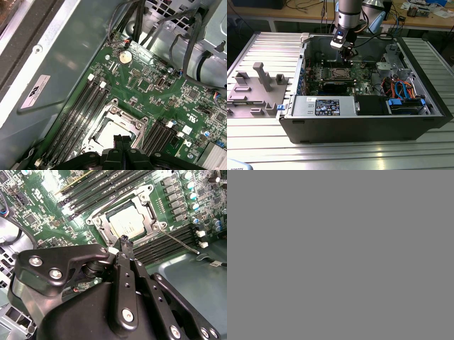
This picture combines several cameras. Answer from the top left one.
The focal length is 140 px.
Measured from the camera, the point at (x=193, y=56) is 9.3 inches away.
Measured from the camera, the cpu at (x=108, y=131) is 8.3 inches away.
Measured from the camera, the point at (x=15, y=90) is 2.8 inches away.
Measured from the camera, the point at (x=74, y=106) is 8.5 inches away.
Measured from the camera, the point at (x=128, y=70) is 8.7 inches away.
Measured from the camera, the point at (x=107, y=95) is 8.6 inches away.
